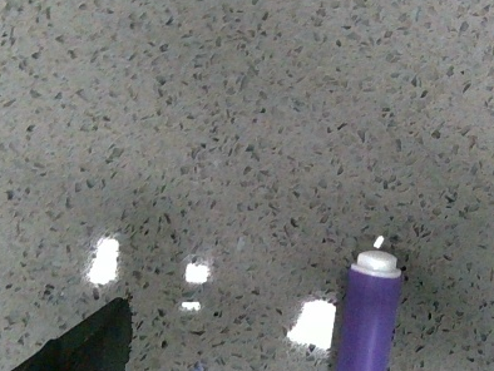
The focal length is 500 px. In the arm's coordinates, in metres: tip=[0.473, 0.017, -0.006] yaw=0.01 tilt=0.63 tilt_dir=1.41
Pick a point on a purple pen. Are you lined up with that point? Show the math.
Purple pen: pixel (375, 278)
Going straight down, the gripper lands at: (294, 298)
Offset right in the image ≈ 0.021 m
Offset up in the image ≈ 0.007 m
Image right, in the arm's axes = (cos(yaw), sin(yaw)) = (cos(0.01), sin(0.01)) = (1.000, 0.010)
Image up, in the arm's axes = (-sin(yaw), cos(yaw)) = (-0.010, 1.000)
Move = offset right × image right + offset up × image up = 0.021 × (1.000, 0.010) + 0.007 × (-0.010, 1.000) = (0.021, 0.007) m
Target = tip + move = (0.473, 0.017) + (0.021, 0.007) = (0.494, 0.024) m
Length of the move = √(0.021² + 0.007²) = 0.022 m
Lined up (within 0.02 m)? 0.022 ≥ 0.02, so no
